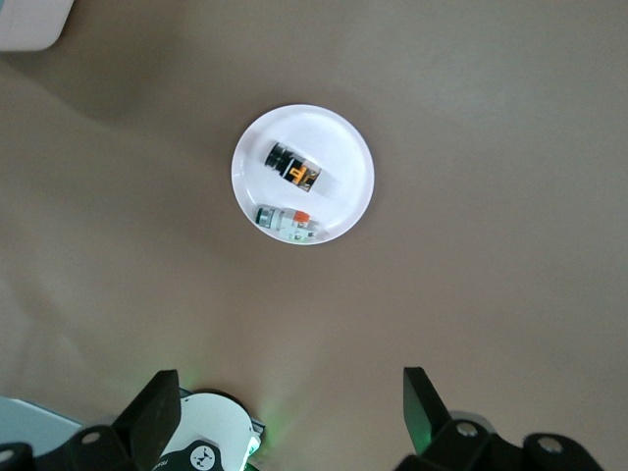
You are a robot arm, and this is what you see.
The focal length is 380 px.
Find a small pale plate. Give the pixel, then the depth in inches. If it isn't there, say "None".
x=351, y=137, 18.5 inches
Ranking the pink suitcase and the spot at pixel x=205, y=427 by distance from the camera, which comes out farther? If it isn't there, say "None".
None
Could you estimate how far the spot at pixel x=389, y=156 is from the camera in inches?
19.1
